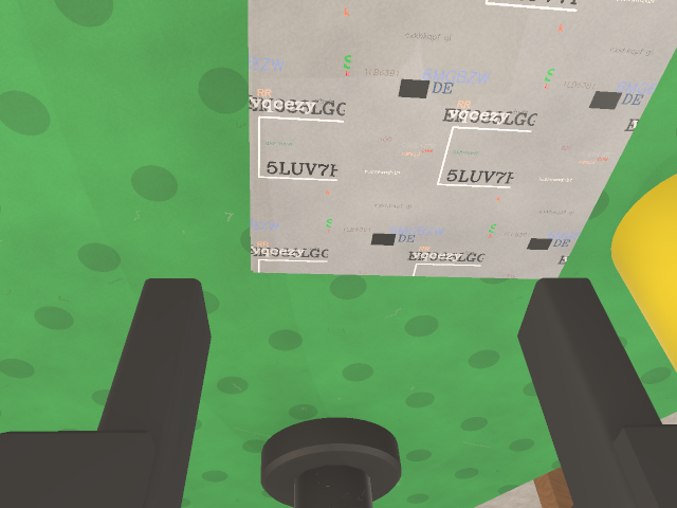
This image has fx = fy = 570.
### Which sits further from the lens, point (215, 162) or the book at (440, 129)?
Point (215, 162).

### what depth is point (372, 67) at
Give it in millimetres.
156 millimetres.

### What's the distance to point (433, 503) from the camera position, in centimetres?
44.4 centimetres.

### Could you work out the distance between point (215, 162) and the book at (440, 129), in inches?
3.5 inches.

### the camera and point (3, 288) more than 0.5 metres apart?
No.

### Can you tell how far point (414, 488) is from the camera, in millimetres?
423 millimetres.

